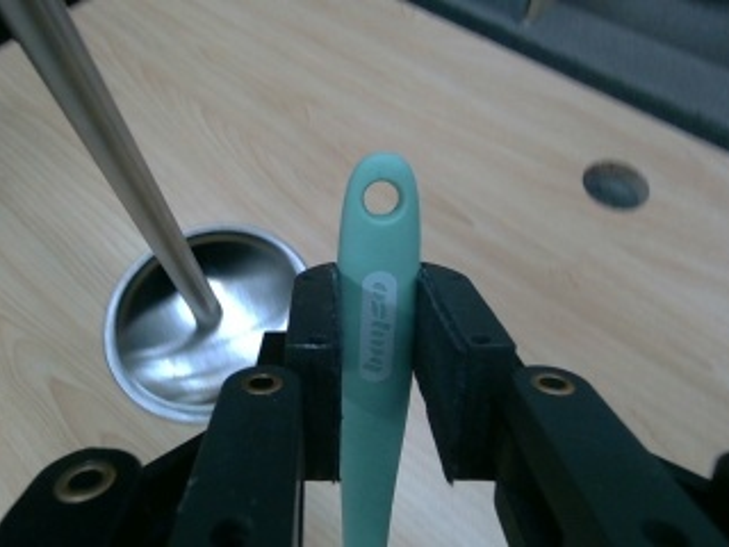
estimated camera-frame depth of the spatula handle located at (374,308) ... 0.102 m
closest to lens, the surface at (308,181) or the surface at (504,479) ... The surface at (504,479)
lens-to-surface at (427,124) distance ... 0.427 m
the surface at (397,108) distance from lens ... 0.437 m
